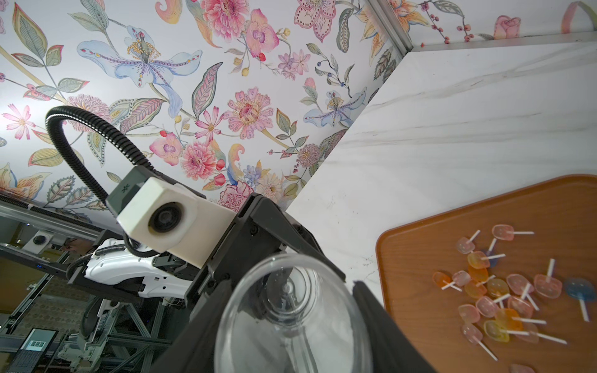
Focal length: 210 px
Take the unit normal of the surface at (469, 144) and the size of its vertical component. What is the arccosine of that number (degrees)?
0 degrees
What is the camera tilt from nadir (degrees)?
59 degrees
